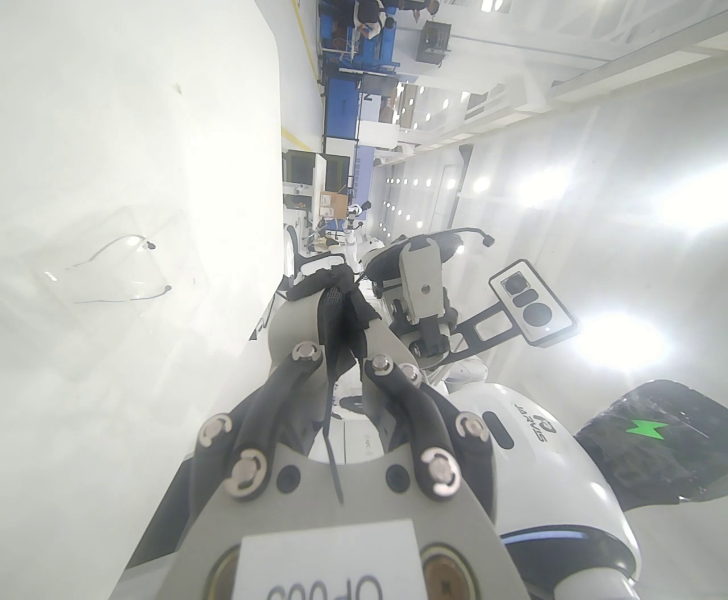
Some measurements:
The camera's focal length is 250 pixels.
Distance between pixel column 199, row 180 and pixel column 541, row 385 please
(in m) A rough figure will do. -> 5.16 m
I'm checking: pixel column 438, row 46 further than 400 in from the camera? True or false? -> false
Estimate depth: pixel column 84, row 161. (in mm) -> 179 mm
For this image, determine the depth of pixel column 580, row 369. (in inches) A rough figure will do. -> 141 in
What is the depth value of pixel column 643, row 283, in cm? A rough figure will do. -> 305 cm
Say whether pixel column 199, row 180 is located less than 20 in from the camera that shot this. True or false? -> true
